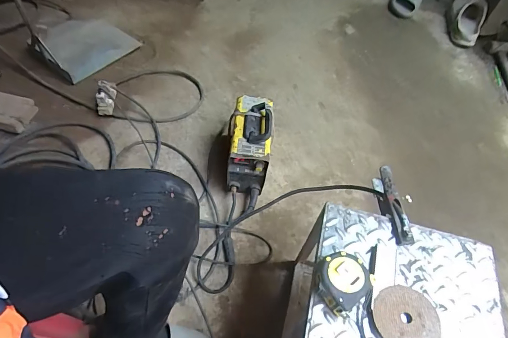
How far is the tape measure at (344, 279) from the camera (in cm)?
53.0
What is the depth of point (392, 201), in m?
0.64
